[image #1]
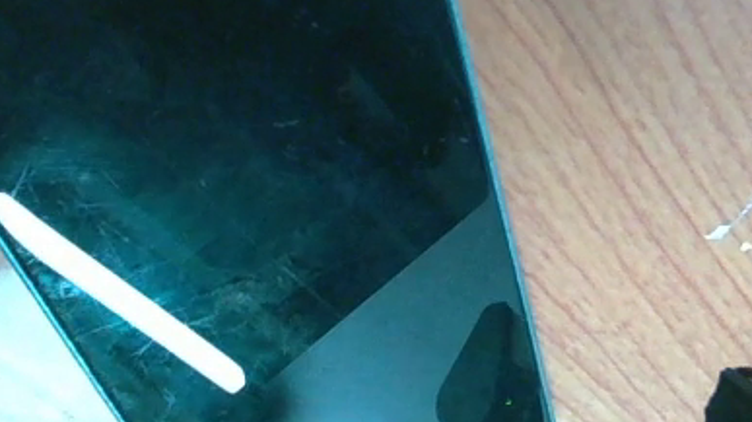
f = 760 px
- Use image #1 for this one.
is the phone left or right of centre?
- Left
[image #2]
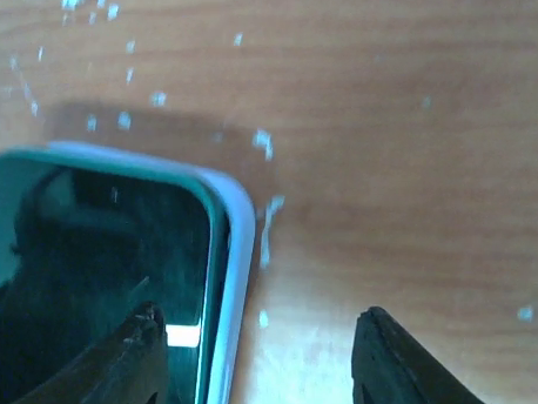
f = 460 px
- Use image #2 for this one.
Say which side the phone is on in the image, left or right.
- Left
